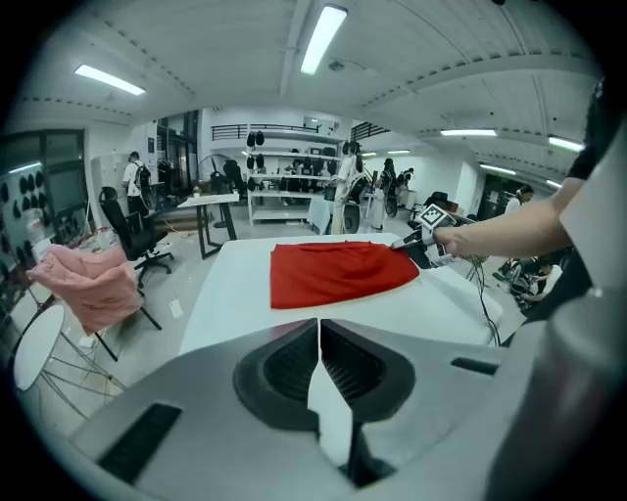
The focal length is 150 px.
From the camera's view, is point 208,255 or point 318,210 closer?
point 208,255

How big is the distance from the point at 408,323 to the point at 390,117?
4574 mm

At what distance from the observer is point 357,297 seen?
0.316m

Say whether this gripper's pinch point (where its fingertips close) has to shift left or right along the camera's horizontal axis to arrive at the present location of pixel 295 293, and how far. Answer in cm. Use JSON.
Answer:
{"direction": "left", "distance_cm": 5.2}

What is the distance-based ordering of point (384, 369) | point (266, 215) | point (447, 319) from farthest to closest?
point (266, 215) > point (447, 319) > point (384, 369)

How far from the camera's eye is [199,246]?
196.5cm

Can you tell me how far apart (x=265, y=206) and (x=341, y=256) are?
3.668 metres

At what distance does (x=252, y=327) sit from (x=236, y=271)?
0.185m

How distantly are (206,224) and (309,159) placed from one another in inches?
84.16

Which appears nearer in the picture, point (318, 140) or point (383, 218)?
point (318, 140)

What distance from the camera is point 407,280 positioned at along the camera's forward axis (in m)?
0.363

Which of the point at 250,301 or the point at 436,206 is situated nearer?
the point at 250,301

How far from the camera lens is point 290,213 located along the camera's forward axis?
324.0cm

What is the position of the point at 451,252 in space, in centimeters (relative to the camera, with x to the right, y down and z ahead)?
(33.9, 1.4, 29.7)

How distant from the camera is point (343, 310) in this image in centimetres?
28.2

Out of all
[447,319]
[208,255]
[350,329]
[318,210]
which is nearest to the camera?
[350,329]

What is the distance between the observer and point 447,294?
32.6 cm

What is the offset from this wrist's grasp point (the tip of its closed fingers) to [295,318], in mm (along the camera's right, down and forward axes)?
(-48, 79, 148)

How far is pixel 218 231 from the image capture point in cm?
252.8

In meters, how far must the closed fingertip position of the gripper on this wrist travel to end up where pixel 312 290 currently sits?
0.202

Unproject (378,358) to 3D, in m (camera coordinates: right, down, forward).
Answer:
(0.034, 0.061, 0.066)

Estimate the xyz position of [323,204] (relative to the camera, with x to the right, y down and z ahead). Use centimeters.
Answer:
(11.1, -66.2, 225.2)

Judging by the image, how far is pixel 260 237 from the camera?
2.427 metres

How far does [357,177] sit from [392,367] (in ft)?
7.110

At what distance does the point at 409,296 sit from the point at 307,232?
100.36 inches

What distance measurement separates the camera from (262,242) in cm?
53.4

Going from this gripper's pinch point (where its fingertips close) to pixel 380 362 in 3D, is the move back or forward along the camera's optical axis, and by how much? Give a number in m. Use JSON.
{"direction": "back", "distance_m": 0.045}
